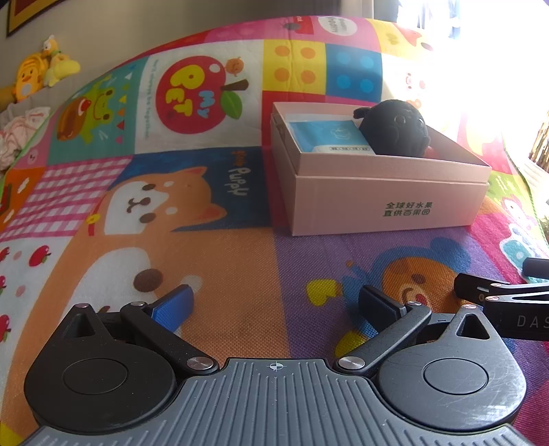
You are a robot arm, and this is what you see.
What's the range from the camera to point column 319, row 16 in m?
0.363
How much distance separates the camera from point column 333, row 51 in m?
0.340
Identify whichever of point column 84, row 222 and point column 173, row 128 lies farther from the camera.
point column 173, row 128
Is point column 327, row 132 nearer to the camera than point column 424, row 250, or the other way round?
point column 424, row 250
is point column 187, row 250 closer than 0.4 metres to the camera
Yes
